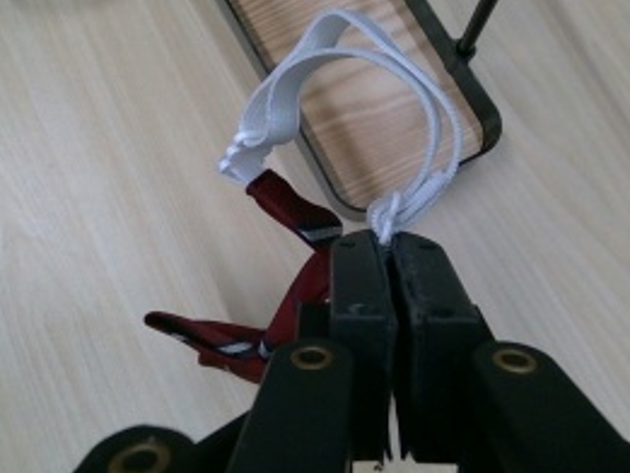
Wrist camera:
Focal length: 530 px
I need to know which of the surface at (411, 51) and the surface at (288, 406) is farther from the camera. the surface at (411, 51)
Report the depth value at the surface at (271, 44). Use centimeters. 29.8 centimeters
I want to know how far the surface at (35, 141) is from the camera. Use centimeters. 29.3 centimeters
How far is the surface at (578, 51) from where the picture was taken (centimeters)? 31.6 centimeters
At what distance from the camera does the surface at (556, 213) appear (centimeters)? 29.9 centimeters
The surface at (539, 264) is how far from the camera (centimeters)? 29.4 centimeters
